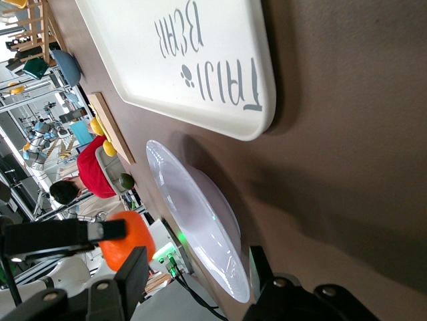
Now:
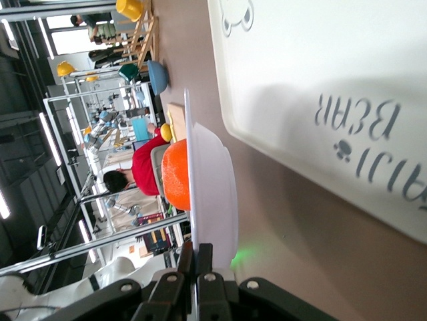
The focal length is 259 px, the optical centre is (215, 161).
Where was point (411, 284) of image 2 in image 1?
[268, 193]
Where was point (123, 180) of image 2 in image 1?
[72, 188]
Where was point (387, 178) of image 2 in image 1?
[217, 88]
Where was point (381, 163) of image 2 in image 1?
[209, 74]
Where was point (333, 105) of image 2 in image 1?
[164, 29]
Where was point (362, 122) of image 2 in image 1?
[184, 36]
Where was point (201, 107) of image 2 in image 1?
[106, 86]
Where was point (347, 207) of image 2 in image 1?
[212, 137]
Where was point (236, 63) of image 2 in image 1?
[102, 20]
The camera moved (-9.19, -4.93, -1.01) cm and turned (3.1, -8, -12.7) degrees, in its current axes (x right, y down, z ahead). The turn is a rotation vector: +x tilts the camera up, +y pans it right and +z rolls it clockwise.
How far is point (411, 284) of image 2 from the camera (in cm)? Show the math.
Match in image 1: (268, 193)
Lens distortion: small
Without the rotation = (268, 193) rotated by (-3.1, 8, 12.7) degrees = (297, 224)
Shift in x = 297 - 411 = -114 px
Pixels from centre = 297 - 215 = 82 px
Depth = (focal length * move right - pixels from centre * move ahead) / shift = (259 * (-9.19) - 82 * (-1.01)) / (-114) = (-2380.21 - (-82.82)) / (-114) = -2297.39 / (-114) = 20.2 cm
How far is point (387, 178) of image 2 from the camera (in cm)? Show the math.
Match in image 1: (217, 88)
Lens distortion: small
Without the rotation = (217, 88) rotated by (-3.1, 8, 12.7) degrees = (267, 108)
Shift in x = 267 - 387 = -120 px
Pixels from centre = 267 - 215 = 52 px
Depth = (focal length * move right - pixels from centre * move ahead) / shift = (259 * (-9.19) - 52 * (-1.01)) / (-120) = (-2380.21 - (-52.52)) / (-120) = -2327.69 / (-120) = 19.4 cm
